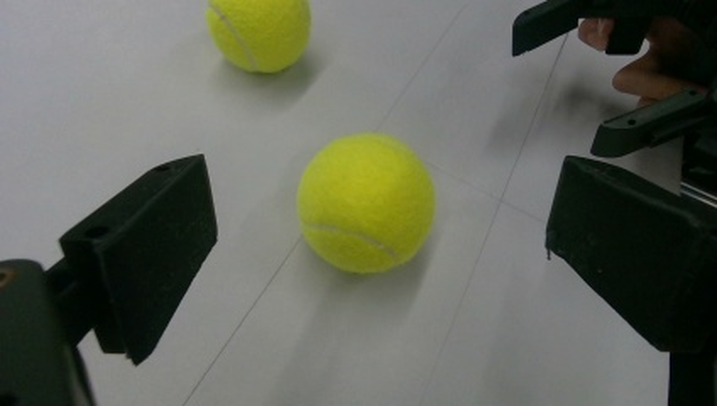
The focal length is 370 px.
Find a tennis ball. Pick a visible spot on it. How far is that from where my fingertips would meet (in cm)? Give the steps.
Where the fingertips would meet: at (374, 187), depth ≈ 10.8 cm
Tennis ball: at (364, 197), depth ≈ 14.8 cm
Forward = object depth - fingertip depth = 14.8 - 10.8 = 4.0 cm
Right of the fingertips ≈ -0.2 cm
Down from the fingertips ≈ 0.2 cm
Total distance = sqrt(forward^2 + right^2 + down^2) = sqrt(4.0^2 + (-0.2)^2 + 0.2^2) = 4.0 cm
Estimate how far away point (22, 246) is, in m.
0.181
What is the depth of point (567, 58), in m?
0.313
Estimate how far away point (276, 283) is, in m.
0.188
